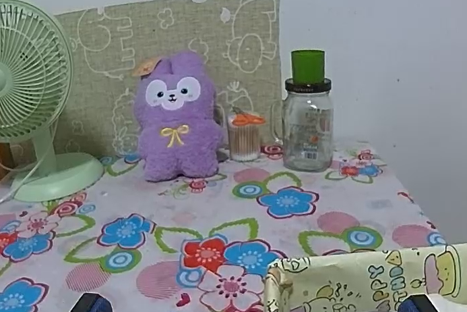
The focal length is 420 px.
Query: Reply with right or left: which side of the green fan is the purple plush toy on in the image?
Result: right
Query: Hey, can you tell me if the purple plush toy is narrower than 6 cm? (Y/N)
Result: N
